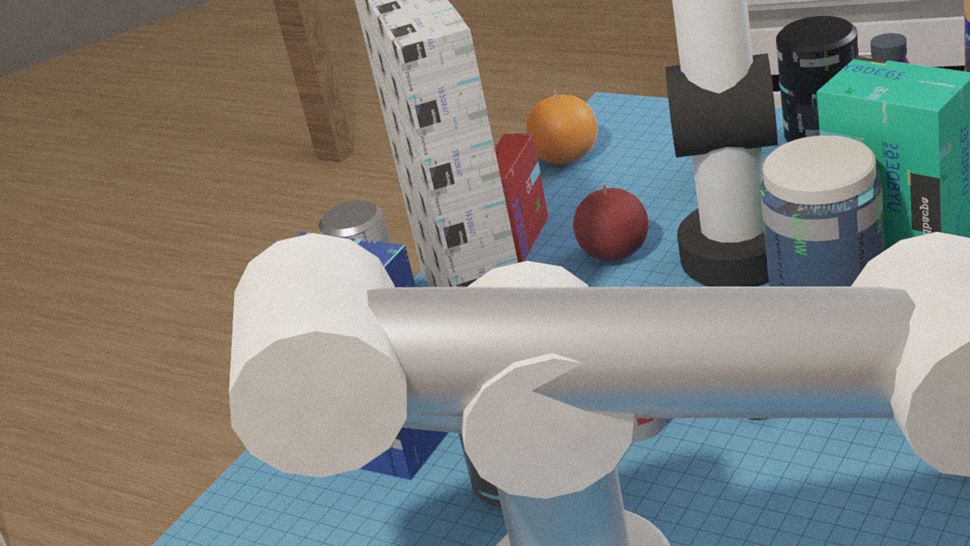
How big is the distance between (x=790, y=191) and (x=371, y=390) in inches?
16.42

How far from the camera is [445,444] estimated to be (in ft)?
3.72

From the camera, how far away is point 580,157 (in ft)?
4.79

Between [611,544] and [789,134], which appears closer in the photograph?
[611,544]

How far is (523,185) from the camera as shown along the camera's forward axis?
1.33 meters

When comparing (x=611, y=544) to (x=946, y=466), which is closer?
(x=946, y=466)

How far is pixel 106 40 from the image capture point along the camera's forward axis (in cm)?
436.5

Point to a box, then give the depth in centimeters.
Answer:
[439,137], 107.8 centimeters

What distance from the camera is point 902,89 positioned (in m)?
1.10

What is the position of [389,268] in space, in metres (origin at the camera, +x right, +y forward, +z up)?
(-0.068, 1.045, 0.003)

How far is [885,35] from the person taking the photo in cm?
127.6

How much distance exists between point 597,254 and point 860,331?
50.1 cm

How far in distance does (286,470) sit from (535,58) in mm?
2957

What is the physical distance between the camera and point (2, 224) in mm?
3459

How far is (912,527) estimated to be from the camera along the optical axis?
3.182 ft

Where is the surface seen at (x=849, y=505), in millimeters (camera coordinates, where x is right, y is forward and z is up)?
(245, 998, -156)

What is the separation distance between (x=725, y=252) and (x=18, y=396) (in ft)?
6.40

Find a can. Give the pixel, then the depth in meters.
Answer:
(810,67), 1.353 meters

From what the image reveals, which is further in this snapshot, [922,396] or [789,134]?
[789,134]
